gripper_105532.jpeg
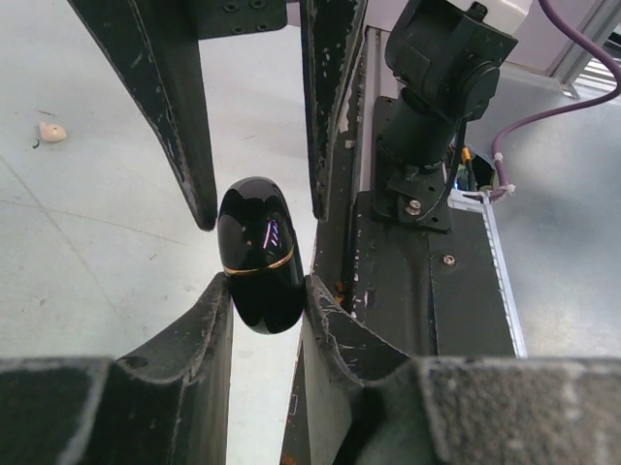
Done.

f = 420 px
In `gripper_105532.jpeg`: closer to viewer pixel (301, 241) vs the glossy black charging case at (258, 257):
glossy black charging case at (258, 257)
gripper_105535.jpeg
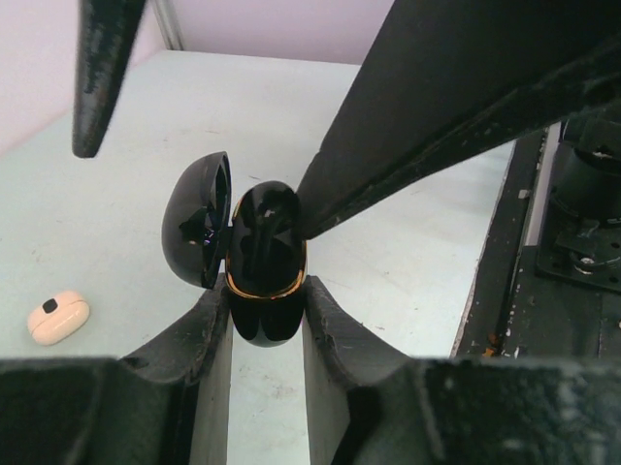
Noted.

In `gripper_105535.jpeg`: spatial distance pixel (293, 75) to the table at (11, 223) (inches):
18.8
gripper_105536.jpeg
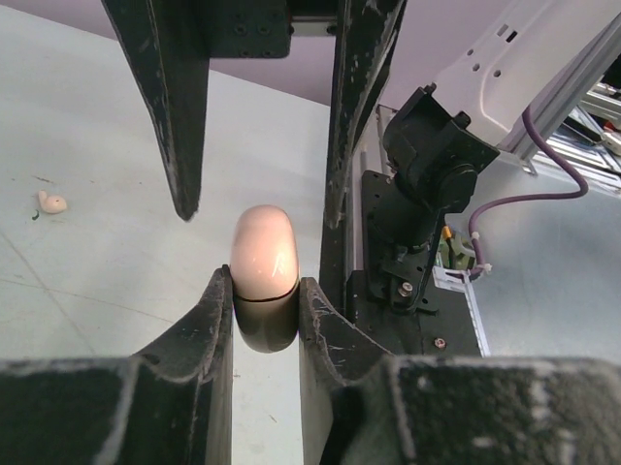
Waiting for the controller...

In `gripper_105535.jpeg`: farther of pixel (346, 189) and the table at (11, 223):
table at (11, 223)
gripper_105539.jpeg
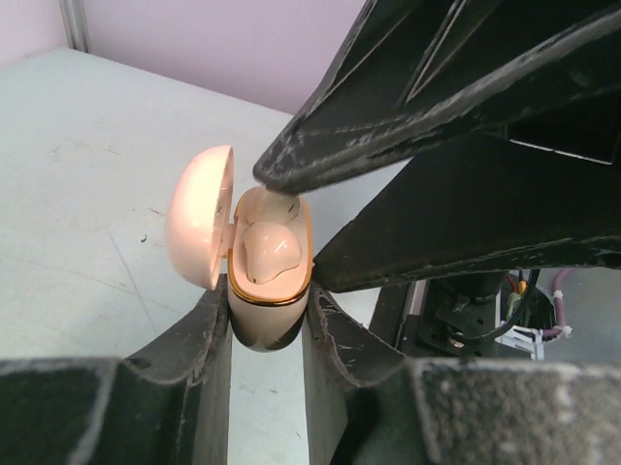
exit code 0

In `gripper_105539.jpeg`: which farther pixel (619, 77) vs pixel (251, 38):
pixel (251, 38)
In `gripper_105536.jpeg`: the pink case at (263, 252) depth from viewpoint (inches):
5.1
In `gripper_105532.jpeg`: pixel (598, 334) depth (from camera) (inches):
13.2
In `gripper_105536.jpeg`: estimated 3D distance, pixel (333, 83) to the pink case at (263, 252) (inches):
2.4
